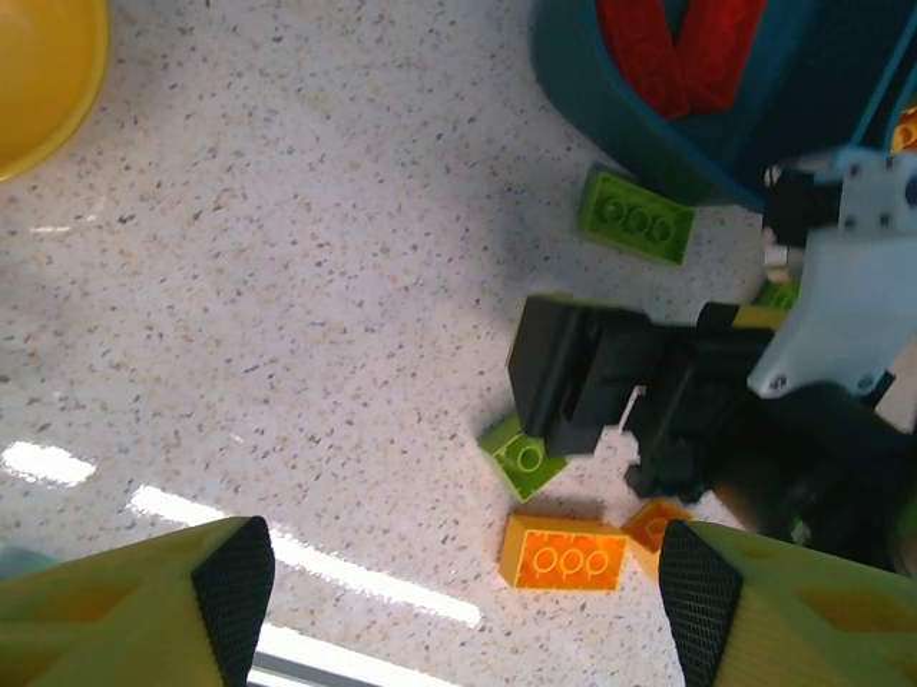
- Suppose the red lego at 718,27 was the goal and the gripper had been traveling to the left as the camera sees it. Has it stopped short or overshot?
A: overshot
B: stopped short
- A
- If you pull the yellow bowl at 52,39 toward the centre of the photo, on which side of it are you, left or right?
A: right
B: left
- A
